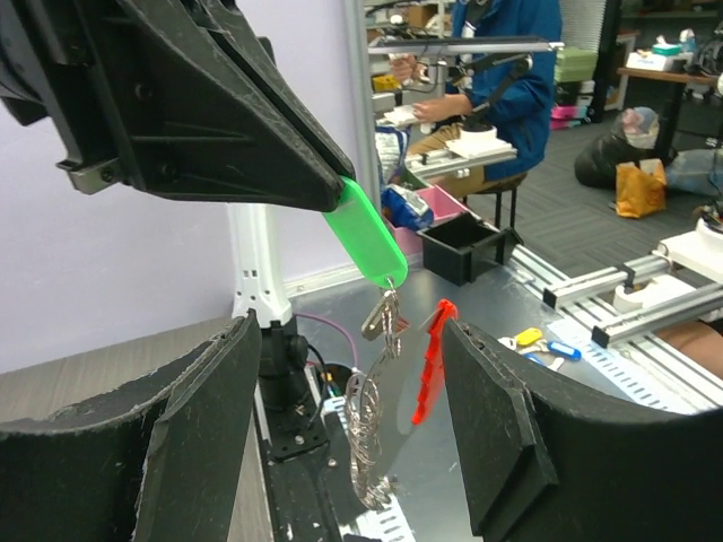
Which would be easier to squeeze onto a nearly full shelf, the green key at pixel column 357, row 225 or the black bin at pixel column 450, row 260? the green key
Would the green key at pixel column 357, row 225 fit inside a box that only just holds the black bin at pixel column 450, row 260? yes
